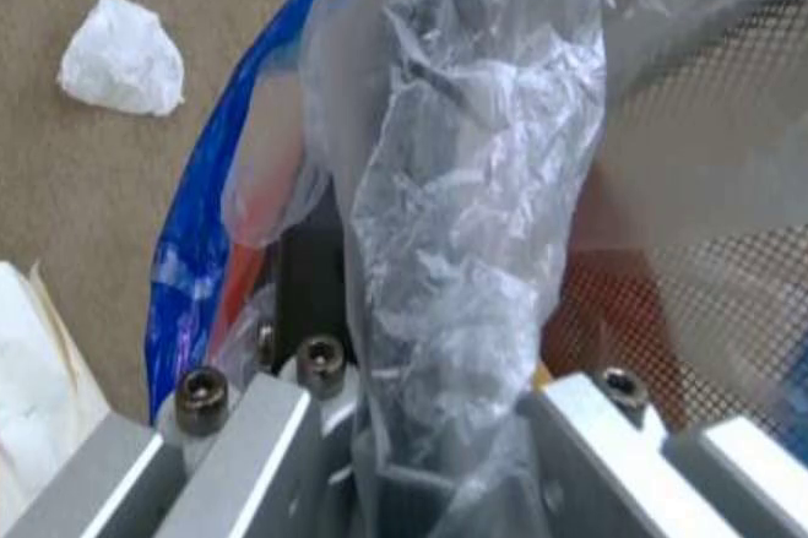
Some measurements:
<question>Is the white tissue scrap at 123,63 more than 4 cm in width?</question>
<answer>Yep.</answer>
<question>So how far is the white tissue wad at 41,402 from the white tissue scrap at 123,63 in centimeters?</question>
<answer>23.5 cm.</answer>
